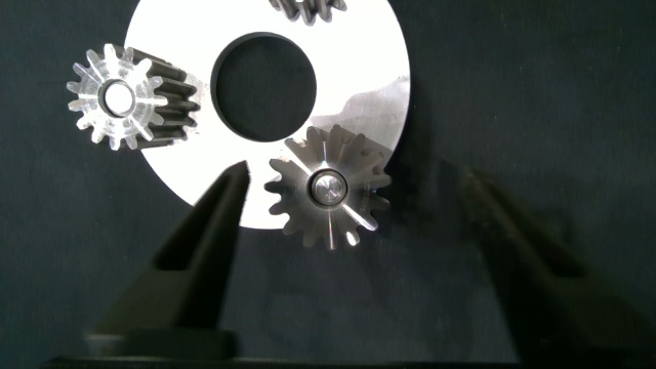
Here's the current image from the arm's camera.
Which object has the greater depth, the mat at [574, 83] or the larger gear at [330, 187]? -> The mat is farther.
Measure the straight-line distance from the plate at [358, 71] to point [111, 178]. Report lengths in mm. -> Approximately 140 millimetres.
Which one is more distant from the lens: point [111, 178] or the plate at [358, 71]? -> Point [111, 178], I'd say.
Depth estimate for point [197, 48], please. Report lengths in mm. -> Close to 152 millimetres.
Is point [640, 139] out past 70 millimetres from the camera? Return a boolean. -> true
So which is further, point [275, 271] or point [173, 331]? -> Point [275, 271], I'd say.
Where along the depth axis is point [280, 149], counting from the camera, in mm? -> About 158 millimetres.
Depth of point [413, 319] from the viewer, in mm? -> 182 millimetres, roughly.
